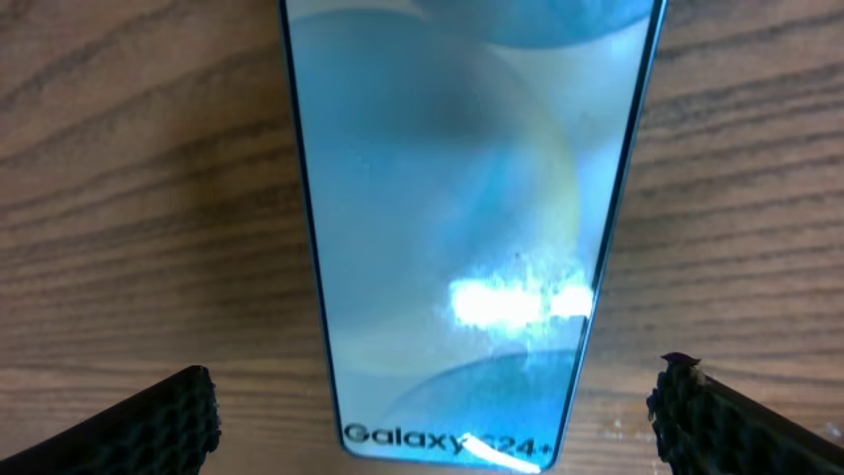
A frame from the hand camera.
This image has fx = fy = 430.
**How far left/right, up/down and in/out from the fingertips is the phone at (467, 100), in cm? Reply in plain English.**
To get to the phone at (467, 100): 1.0 cm to the right, 5.8 cm up and 2.4 cm forward.

